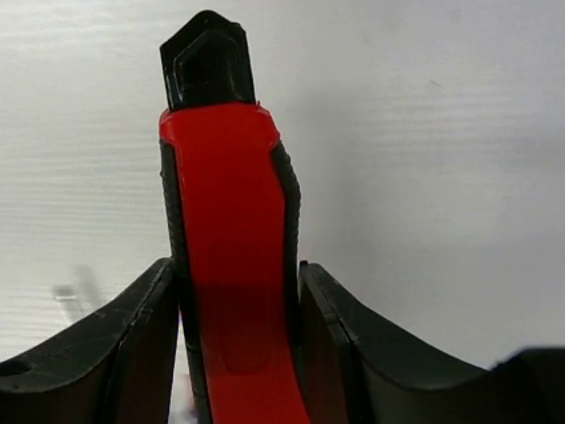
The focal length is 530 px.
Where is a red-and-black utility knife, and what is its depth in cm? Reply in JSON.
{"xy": [229, 180], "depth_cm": 11.8}
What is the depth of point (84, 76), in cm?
20.8
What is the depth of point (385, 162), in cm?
20.0
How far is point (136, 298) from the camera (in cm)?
11.1
